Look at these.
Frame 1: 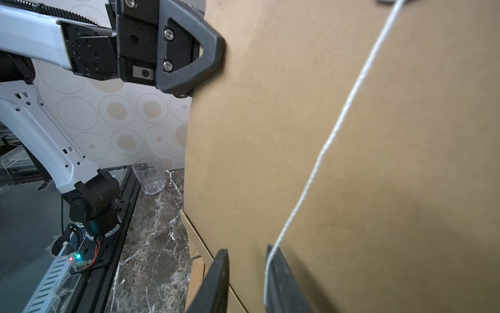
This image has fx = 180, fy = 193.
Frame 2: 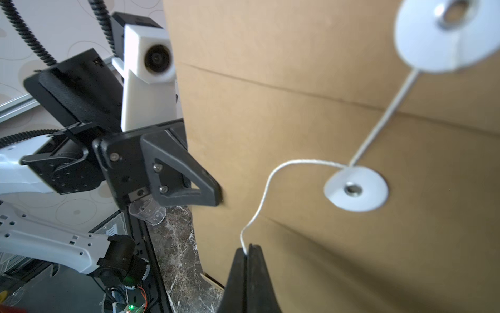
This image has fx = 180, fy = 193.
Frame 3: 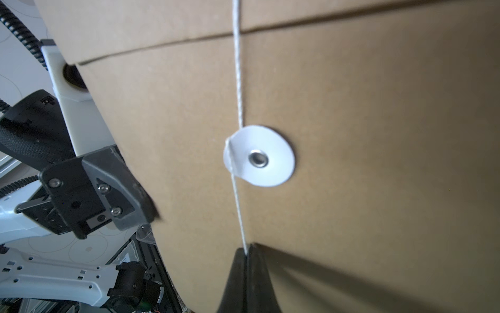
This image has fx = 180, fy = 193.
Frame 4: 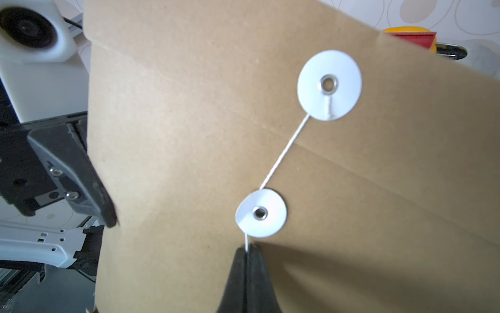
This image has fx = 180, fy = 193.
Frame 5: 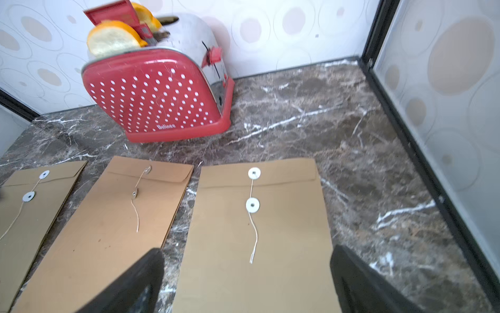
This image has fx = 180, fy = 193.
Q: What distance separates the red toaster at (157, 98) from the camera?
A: 34.0 cm
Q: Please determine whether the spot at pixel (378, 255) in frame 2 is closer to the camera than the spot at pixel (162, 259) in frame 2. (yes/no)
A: Yes
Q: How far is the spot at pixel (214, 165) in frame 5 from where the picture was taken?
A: 38.8 cm
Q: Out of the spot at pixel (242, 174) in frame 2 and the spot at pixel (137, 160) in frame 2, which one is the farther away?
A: The spot at pixel (137, 160) in frame 2
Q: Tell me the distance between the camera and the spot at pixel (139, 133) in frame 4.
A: 8.7 cm
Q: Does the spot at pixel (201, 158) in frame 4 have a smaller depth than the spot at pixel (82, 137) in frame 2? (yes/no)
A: Yes
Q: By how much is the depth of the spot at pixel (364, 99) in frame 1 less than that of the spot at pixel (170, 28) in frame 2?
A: 2.8 cm
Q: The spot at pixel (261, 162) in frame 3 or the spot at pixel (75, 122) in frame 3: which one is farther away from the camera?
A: The spot at pixel (75, 122) in frame 3
